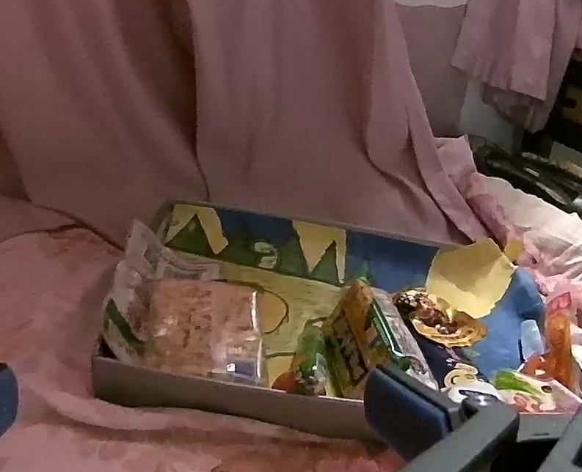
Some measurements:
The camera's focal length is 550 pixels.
Is a pink floral bed in the frame? Answer yes or no.
Yes
Where in the image can you see a shallow grey cardboard box?
[217, 396]
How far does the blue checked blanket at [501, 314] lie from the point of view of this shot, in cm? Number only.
Not in frame
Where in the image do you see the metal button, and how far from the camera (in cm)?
Not in the image
Find the real distance, not the image one, between point [545, 27] and the orange packet at [559, 348]. Give it in cm. Number only.
66.3
